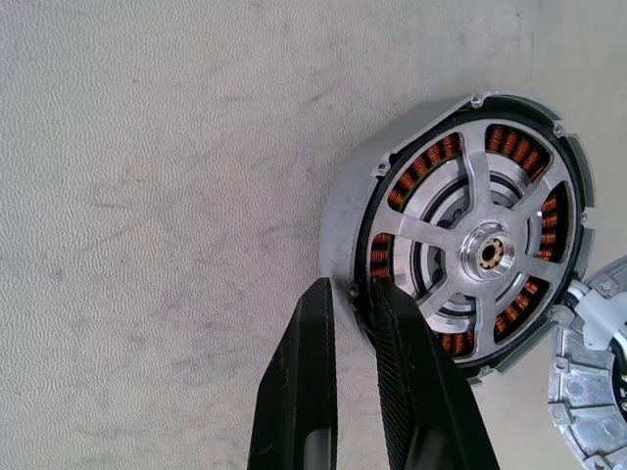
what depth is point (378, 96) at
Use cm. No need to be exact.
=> Close to 12 cm.
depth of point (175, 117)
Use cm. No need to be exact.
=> Maybe 10 cm.
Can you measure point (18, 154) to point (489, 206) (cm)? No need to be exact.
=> Around 12 cm.
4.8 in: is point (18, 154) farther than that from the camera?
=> No
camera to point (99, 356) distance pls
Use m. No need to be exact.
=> Roughly 0.11 m from the viewpoint.
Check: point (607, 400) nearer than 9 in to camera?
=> Yes
